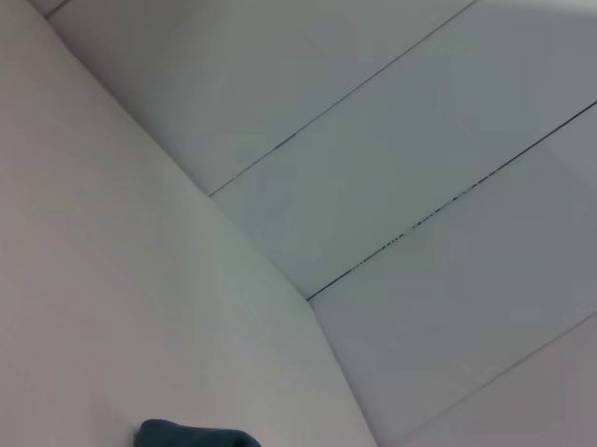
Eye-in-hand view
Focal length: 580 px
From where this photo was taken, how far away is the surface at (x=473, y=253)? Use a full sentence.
The surface at (x=473, y=253) has a depth from the camera of 1.144 m.
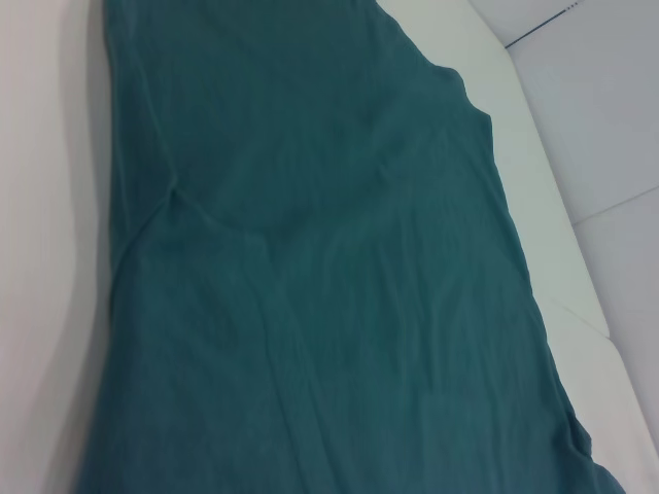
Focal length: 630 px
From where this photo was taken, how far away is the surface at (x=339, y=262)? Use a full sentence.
The surface at (x=339, y=262) has a depth from the camera of 0.380 m.
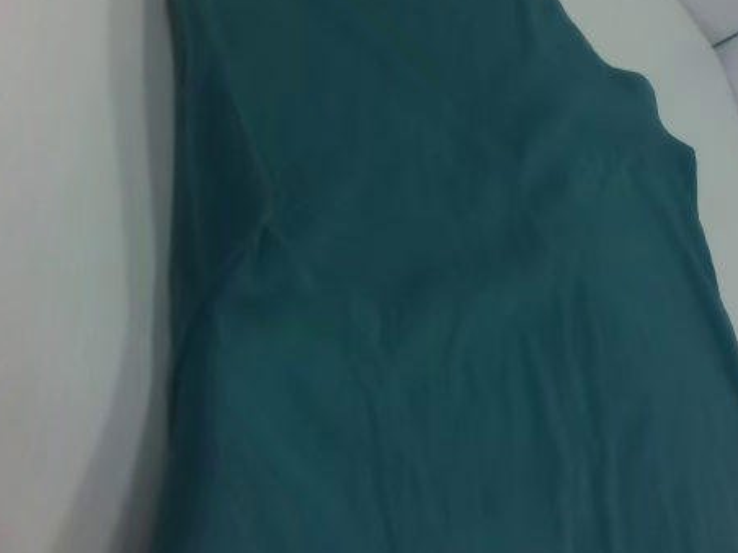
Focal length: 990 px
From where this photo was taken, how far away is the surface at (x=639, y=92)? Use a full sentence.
The surface at (x=639, y=92) has a depth from the camera of 0.736 m.
